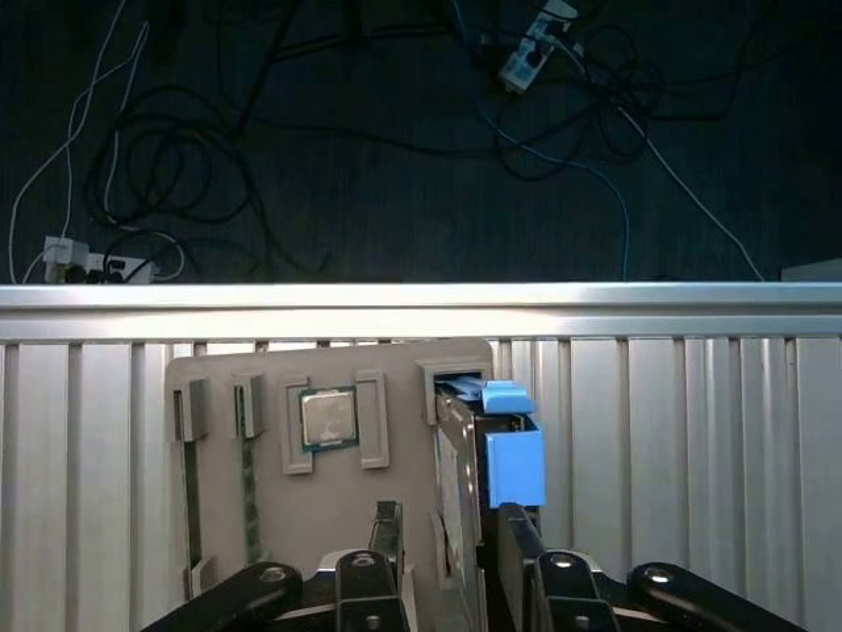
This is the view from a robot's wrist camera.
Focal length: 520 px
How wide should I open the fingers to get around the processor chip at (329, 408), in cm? Approximately 3.2 cm
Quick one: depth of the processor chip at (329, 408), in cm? Approximately 32.1 cm
